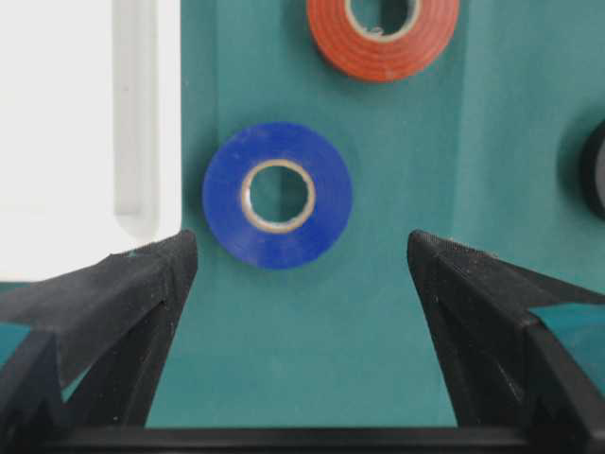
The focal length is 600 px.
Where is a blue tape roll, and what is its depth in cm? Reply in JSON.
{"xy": [267, 245], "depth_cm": 30.1}
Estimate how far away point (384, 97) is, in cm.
31.5
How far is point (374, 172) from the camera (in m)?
0.319
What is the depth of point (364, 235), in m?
0.323
